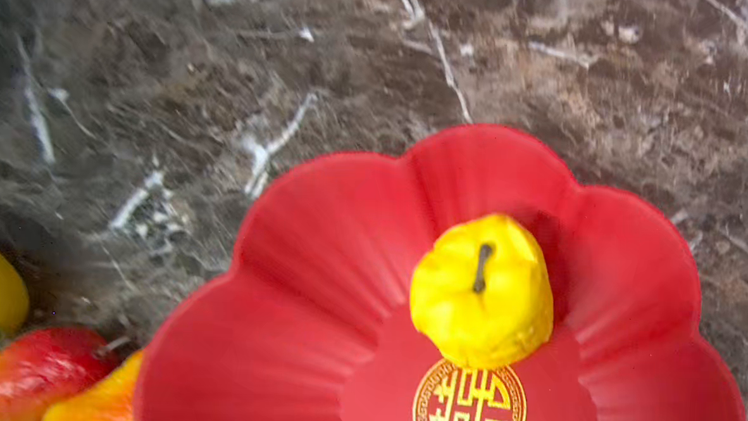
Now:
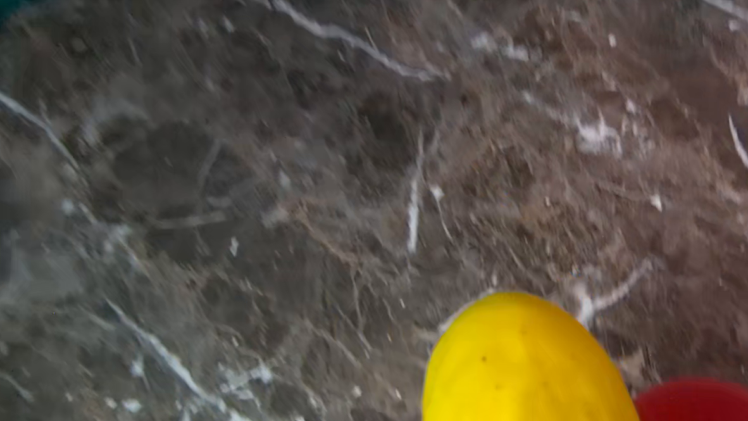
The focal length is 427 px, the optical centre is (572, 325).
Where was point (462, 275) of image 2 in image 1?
[118, 168]
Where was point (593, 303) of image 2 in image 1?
[266, 149]
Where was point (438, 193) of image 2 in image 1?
[61, 94]
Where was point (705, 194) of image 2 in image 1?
[354, 13]
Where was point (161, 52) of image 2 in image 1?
out of view
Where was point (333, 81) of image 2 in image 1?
out of view
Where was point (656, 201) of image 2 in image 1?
[306, 33]
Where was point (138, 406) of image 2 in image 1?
out of view
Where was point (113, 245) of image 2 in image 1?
out of view
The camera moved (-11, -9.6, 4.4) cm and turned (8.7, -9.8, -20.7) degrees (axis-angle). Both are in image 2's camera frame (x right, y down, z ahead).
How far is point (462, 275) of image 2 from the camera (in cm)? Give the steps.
In image 1: (118, 168)
Lens distortion: small, but non-square pixels can throw off triangulation
Depth ≈ 25.6 cm
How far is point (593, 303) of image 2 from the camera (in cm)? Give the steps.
In image 1: (266, 149)
Lens distortion: small, but non-square pixels can throw off triangulation
Depth ≈ 25.1 cm
